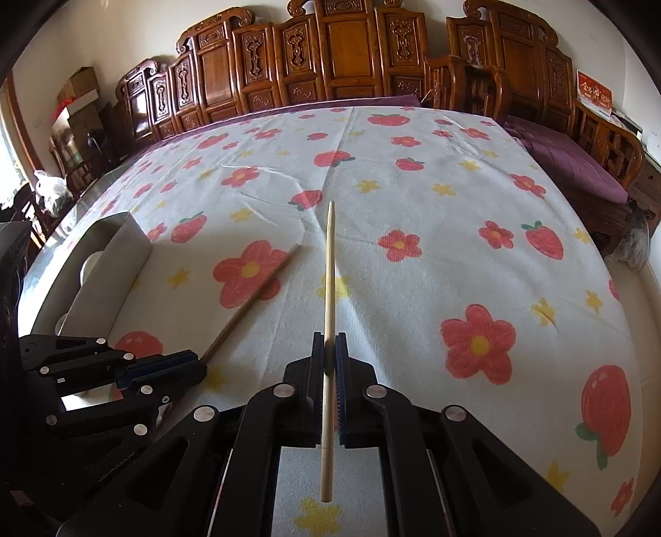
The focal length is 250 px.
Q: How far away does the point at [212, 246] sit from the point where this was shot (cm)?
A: The depth is 23.0cm.
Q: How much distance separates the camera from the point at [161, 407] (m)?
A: I'd estimate 0.134m.
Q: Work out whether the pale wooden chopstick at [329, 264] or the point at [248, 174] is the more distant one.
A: The point at [248, 174], I'd say.
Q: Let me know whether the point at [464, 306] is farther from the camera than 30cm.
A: no
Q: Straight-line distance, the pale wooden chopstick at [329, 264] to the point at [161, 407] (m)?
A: 0.158m
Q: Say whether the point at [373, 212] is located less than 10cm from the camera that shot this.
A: no
